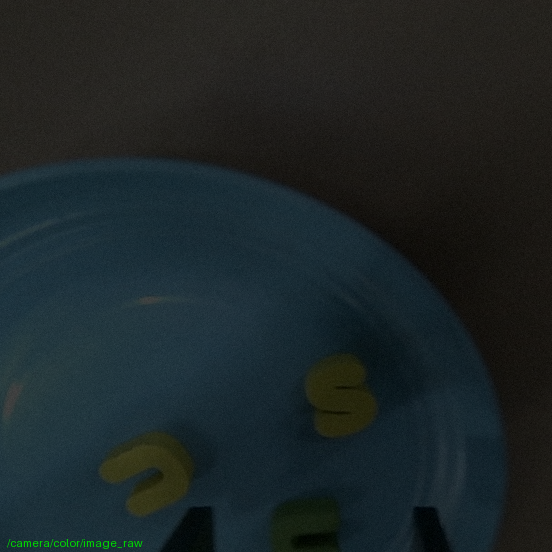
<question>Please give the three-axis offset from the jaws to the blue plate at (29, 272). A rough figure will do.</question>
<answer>left: 7 cm, up: 8 cm, back: 2 cm</answer>
